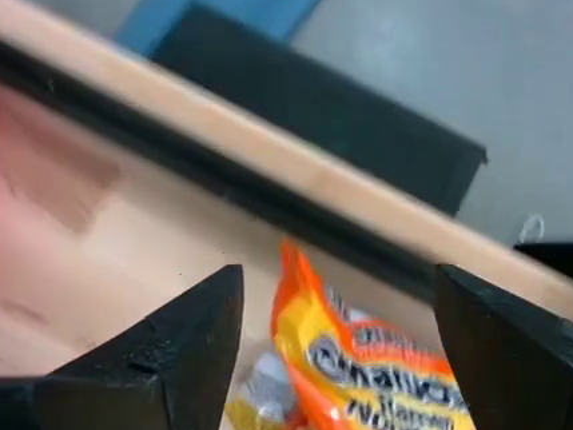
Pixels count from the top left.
the orange packet at pixel (x=379, y=367)–the spot at (x=179, y=362) distance	11.1 cm
the orange packet at pixel (x=379, y=367) camera depth	15.8 cm
the spot at (x=408, y=82) camera distance	109.5 cm
depth of the spot at (x=321, y=2)	111.2 cm
sensor-to-spot at (x=257, y=247) distance	21.7 cm
nearer the camera, the spot at (x=116, y=313) or the spot at (x=534, y=353)	the spot at (x=534, y=353)
